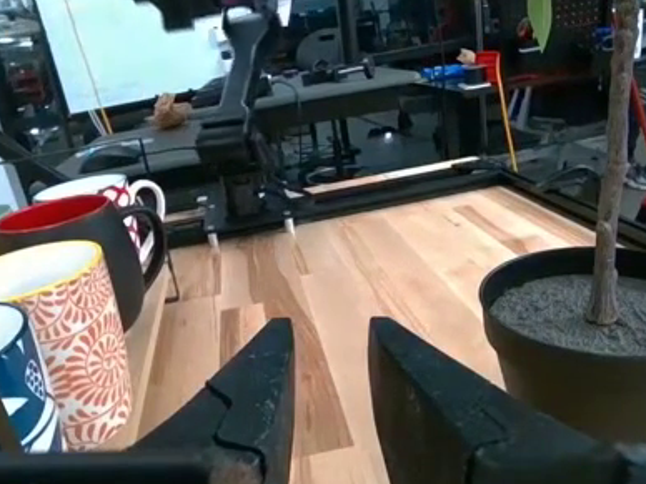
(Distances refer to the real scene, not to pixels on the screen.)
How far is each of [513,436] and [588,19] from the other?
2742 millimetres

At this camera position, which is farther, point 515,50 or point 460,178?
point 515,50

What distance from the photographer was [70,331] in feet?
0.906

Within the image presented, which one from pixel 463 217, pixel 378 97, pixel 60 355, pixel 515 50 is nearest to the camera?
pixel 60 355

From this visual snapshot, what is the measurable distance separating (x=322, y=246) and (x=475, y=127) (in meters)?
2.047

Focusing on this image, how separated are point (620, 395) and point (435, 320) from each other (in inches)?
9.12

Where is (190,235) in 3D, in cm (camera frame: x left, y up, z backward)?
(18.7, 0.9, -75.1)

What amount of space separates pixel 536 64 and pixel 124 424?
8.221ft

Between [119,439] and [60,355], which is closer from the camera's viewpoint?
[60,355]

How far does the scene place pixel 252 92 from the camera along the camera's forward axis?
0.751 metres

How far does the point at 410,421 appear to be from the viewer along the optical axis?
0.266ft

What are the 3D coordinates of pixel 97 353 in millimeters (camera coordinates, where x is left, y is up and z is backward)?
(126, -62, -292)

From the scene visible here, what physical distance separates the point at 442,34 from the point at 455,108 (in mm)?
701

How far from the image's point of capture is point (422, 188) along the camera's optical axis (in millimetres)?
810

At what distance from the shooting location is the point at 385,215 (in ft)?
2.467

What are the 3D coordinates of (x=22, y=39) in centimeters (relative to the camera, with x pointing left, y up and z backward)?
(182.3, 123.2, -315.0)

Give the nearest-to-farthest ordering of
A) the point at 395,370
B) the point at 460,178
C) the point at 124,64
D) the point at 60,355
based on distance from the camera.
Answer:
the point at 395,370 < the point at 60,355 < the point at 460,178 < the point at 124,64

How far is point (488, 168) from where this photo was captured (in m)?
0.827

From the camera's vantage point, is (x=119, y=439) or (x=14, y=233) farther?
(x=14, y=233)

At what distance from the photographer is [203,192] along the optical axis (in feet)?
3.088

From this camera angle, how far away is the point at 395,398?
0.284ft

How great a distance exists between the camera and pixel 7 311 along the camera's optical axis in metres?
0.227

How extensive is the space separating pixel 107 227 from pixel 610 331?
32.4 centimetres
